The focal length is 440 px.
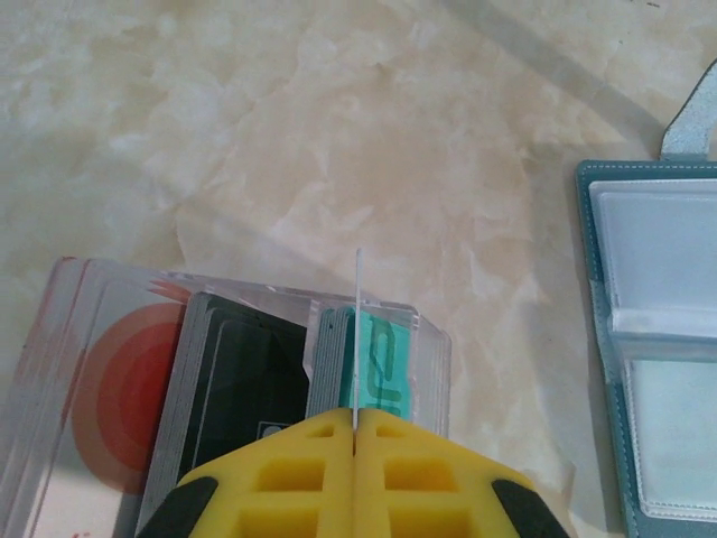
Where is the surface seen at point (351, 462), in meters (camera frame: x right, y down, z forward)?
(0.000, 0.030, 0.069)

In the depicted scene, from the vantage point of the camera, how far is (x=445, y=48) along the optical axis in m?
0.24

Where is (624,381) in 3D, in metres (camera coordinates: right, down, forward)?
(0.105, 0.042, 0.168)

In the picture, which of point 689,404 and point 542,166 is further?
point 542,166

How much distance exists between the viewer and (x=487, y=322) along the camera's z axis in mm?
188

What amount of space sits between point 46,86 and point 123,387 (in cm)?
21.4

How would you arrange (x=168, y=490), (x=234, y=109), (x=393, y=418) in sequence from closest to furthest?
(x=393, y=418) < (x=168, y=490) < (x=234, y=109)

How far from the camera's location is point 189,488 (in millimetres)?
61

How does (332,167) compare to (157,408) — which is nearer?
(157,408)

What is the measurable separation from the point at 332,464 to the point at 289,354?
7.9 centimetres

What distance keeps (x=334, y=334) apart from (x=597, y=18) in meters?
0.23

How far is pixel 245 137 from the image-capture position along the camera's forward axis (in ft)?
0.74

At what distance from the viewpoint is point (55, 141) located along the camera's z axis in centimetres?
23.1

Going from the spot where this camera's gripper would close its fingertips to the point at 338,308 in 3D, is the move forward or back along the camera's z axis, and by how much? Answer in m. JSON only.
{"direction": "forward", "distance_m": 0.046}

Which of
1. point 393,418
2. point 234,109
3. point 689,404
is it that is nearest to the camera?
point 393,418

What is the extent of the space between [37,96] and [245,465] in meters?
0.27

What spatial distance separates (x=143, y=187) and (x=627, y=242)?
22.6 centimetres

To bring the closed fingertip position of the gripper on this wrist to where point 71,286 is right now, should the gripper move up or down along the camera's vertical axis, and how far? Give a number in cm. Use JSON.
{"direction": "up", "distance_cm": 3.1}

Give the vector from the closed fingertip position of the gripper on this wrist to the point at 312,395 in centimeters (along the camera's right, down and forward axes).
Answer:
(-1.2, 0.2, 3.8)

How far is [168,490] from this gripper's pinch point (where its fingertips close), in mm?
57

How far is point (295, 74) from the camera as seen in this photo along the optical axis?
237 mm

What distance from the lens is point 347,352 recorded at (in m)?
0.14

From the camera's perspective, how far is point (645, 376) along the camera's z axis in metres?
0.17

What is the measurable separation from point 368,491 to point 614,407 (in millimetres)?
147

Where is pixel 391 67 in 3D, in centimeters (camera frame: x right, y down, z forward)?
(2.2, -11.0, 23.5)

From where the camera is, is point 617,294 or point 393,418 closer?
point 393,418

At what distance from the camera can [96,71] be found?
0.24 metres
